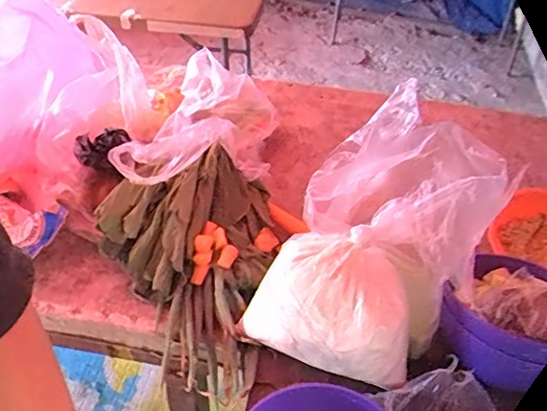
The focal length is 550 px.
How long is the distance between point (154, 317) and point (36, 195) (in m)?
0.223

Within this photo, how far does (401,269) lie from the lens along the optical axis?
57.4 cm

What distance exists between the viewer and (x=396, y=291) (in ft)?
1.774

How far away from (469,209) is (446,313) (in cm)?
11.0

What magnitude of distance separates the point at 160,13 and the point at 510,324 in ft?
4.724

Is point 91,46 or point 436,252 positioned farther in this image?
point 91,46

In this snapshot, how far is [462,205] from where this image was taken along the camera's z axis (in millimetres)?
540

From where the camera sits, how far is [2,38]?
1.936 ft

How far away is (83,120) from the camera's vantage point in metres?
0.745

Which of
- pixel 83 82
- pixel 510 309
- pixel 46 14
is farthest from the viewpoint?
pixel 83 82

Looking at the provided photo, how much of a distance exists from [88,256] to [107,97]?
226 mm

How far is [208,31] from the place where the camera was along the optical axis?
5.695 feet

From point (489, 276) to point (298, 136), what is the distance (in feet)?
1.291

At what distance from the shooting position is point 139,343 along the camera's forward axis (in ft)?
2.005

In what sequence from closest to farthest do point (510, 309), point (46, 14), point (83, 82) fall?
point (510, 309) < point (46, 14) < point (83, 82)

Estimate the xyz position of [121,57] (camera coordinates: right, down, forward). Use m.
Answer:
(-0.208, -0.202, 0.747)

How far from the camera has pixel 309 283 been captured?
1.702 ft

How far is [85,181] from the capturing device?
68.6cm

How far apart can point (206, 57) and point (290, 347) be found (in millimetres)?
405

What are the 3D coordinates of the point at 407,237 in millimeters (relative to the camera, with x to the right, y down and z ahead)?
(135, 32, 552)

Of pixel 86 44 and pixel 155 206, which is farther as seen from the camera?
pixel 86 44

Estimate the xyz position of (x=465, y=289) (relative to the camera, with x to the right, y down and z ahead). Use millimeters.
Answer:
(192, 84, 546)

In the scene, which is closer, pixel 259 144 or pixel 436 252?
pixel 436 252
